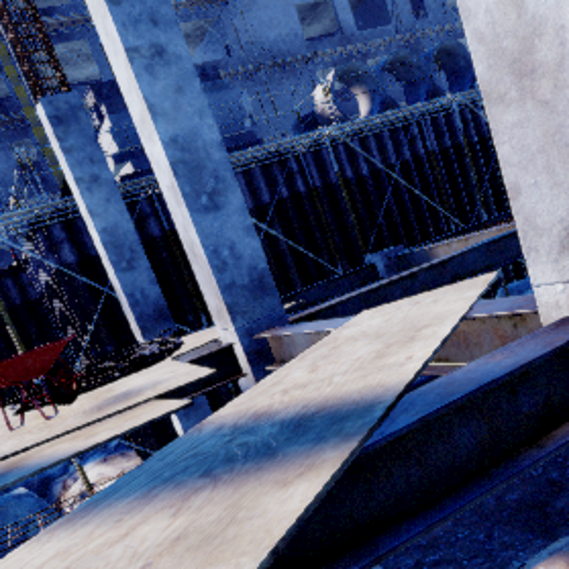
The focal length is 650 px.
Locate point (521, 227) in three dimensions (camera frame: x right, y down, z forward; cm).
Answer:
(105, -24, 289)

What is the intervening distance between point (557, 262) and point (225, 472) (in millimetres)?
1651

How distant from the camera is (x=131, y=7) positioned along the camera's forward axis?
22.9 ft

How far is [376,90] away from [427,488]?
18.9 m

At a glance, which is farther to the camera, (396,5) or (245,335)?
(396,5)

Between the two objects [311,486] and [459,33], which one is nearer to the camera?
[311,486]

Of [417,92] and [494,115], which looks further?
[417,92]

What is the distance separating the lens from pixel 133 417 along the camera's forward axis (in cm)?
421

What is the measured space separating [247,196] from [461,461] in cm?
1539

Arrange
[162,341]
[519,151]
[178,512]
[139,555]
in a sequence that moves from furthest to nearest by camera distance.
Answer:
[162,341] > [519,151] > [178,512] > [139,555]

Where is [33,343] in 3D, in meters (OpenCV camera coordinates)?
(-8.13, 2.18, 22.67)

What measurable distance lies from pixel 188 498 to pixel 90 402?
353 centimetres

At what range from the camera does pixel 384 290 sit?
801 cm

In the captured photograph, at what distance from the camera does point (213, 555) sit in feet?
4.96

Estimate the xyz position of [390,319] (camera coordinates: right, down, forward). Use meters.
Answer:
(0.73, 0.26, 4.44)

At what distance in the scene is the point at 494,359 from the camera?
8.11ft

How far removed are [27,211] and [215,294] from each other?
334 inches

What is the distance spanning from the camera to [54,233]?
15639 mm

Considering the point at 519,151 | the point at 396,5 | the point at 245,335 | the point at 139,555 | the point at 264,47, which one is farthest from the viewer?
the point at 396,5

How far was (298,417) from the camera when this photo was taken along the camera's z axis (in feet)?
8.54

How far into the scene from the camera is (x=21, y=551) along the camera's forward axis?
2143 mm

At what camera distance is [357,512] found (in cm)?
211

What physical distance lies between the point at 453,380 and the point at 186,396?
495 cm
